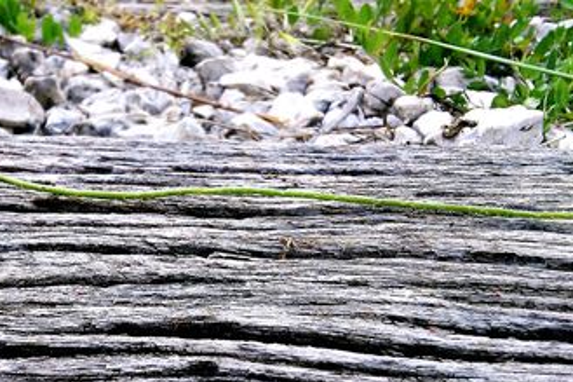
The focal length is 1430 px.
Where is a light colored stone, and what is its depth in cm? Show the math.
Position in the image: (504, 126)
Edge pixels: (460, 131), (542, 126)
Apparent size = sqrt((542 - 460)**2 + (131 - 126)**2) = 82 px
Real size ~ 3.8 cm
Distance from the camera = focal length * real size / apparent size = 1430 * 3.8 / 82 = 66.3 cm
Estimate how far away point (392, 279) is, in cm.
47.2
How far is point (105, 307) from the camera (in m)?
0.463
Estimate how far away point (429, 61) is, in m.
0.744
